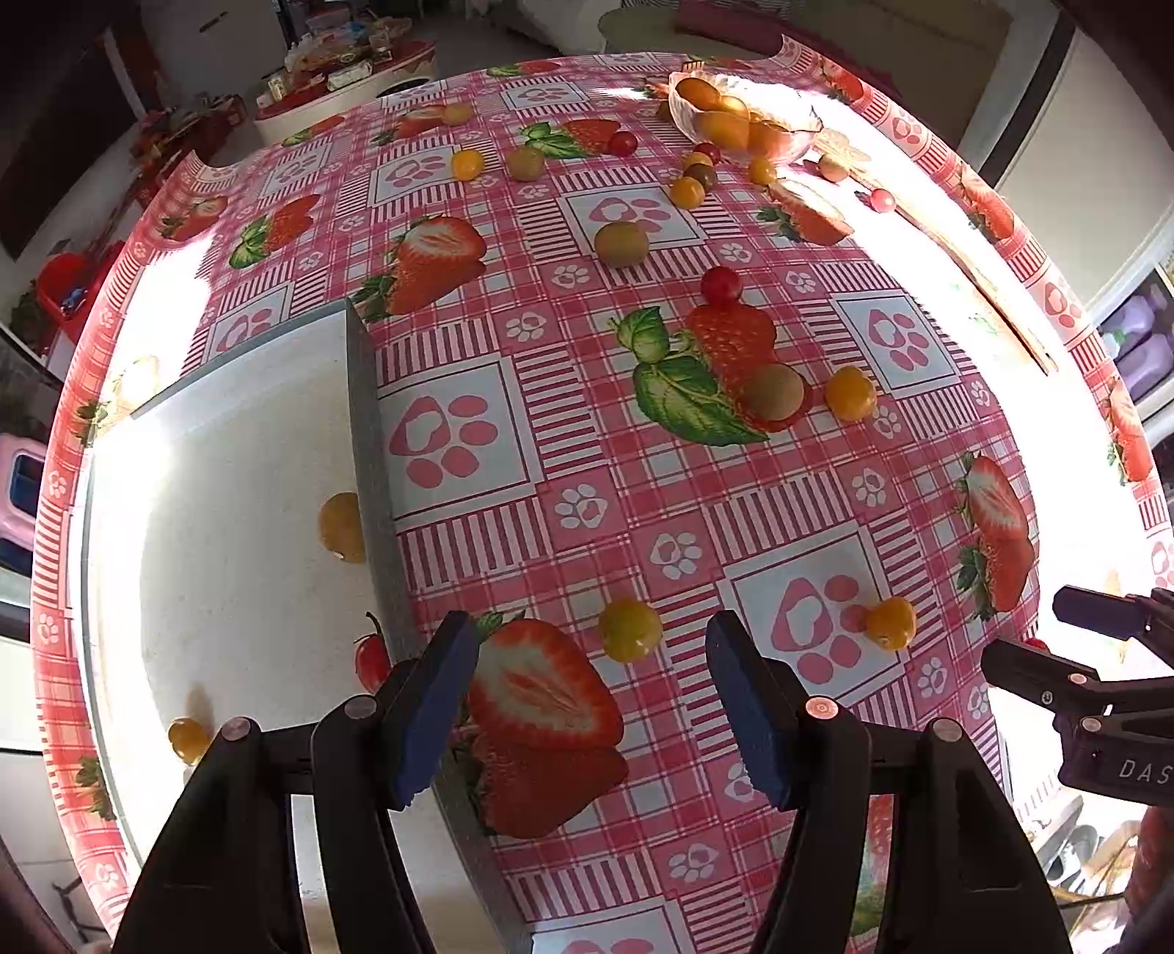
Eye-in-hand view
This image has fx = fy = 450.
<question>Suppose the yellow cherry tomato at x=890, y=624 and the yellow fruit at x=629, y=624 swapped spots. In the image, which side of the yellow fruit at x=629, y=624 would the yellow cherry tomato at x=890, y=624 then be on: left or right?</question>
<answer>left</answer>
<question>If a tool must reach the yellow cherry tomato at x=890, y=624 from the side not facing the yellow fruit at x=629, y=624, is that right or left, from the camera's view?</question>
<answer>right</answer>
